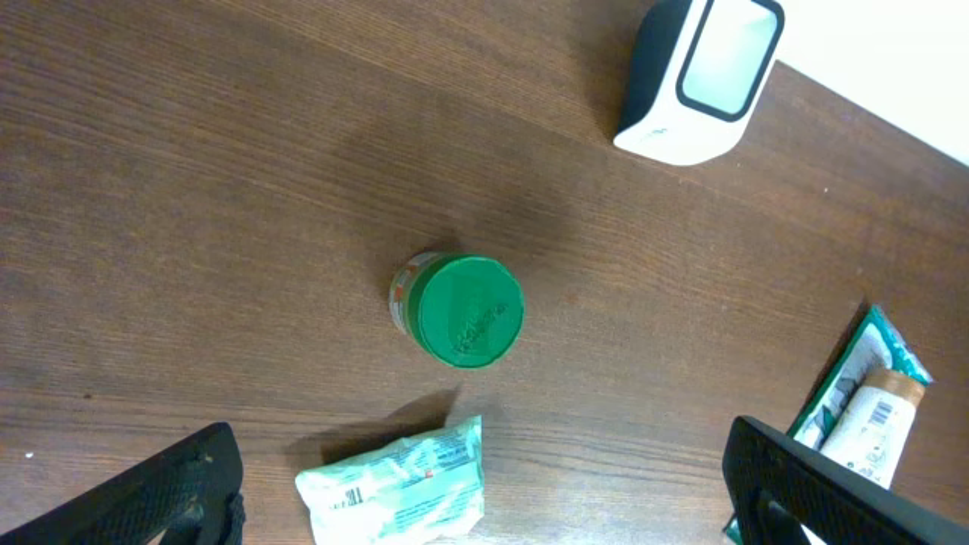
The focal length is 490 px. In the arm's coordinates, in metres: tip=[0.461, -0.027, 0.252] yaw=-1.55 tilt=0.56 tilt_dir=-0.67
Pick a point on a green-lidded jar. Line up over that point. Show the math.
Green-lidded jar: at (456, 289)
Going straight down, the gripper lands at: (342, 310)
Error right in the image ≈ 0.053 m
Error up in the image ≈ 0.018 m
Image right, in the arm's axes = (cos(yaw), sin(yaw)) = (cos(-1.55), sin(-1.55)) = (0.021, -1.000)
Image up, in the arm's axes = (-sin(yaw), cos(yaw)) = (1.000, 0.021)
Move = error right × image right + error up × image up = 0.053 × (0.021, -1.000) + 0.018 × (1.000, 0.021) = (0.019, -0.053) m
New position = tip + move = (0.461, -0.027) + (0.019, -0.053) = (0.480, -0.080) m
Distance to move = √(0.019² + (-0.053)²) = 0.056 m
Already lined up (within 0.02 m)? 0.056 ≥ 0.02, so no
